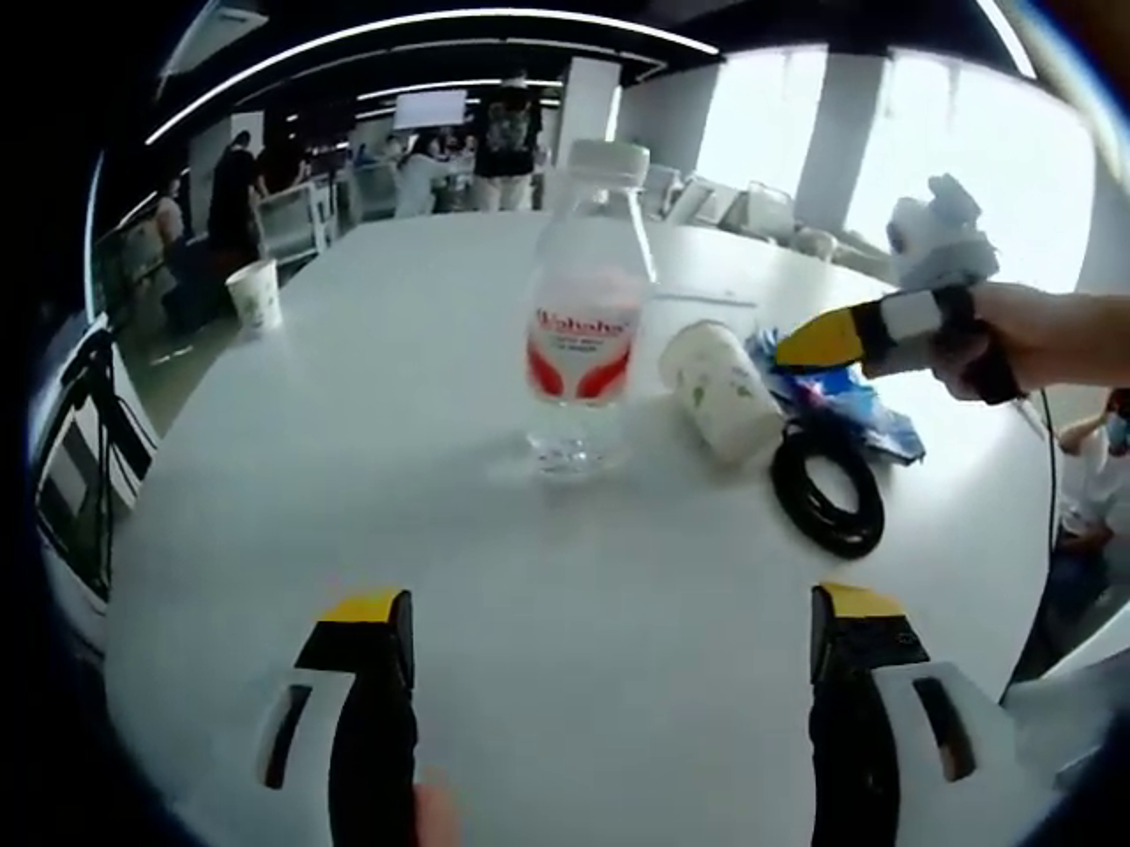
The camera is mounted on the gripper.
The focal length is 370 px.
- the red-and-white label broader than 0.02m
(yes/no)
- Yes
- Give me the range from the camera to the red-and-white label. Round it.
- Roughly 0.15m
